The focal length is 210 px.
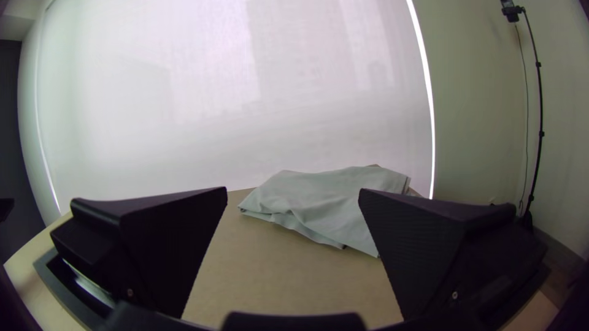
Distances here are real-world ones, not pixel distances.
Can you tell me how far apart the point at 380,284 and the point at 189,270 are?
22.1 centimetres

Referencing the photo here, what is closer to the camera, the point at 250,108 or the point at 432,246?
the point at 432,246

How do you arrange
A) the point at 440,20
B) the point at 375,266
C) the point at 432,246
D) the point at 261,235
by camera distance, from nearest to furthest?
the point at 432,246 < the point at 375,266 < the point at 261,235 < the point at 440,20

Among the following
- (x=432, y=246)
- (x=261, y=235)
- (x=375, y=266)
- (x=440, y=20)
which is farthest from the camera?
(x=440, y=20)

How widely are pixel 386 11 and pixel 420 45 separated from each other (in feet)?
0.53

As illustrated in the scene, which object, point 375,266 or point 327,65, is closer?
point 375,266

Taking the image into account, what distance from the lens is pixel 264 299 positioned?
0.20m

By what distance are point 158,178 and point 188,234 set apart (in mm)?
644

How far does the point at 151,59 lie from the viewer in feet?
1.69

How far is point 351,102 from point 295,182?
0.29 meters

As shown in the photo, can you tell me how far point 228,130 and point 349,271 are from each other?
46.9 centimetres

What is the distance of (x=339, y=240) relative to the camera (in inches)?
11.04

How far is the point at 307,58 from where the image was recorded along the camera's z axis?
554 millimetres

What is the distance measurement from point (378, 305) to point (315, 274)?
0.10m

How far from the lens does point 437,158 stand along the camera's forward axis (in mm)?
639

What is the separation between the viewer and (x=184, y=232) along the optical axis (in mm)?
66

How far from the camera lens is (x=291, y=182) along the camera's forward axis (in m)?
0.46

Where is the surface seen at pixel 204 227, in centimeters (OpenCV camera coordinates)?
(-3.8, 3.8, 8.0)

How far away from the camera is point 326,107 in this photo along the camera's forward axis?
0.58 metres

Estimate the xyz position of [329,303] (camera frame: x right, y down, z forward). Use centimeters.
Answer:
(4.0, 18.1, 17.9)

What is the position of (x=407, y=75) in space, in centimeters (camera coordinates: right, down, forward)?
(36.5, -20.8, 58.2)

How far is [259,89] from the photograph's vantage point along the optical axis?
1.832 feet
